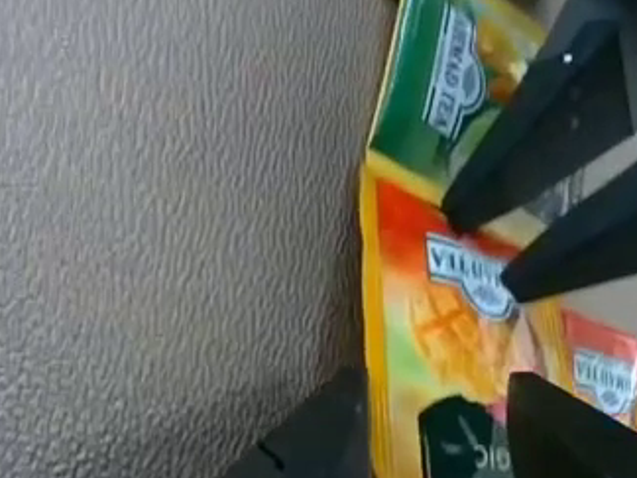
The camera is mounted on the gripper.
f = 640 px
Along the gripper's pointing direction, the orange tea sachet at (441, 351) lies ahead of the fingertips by 22 mm.
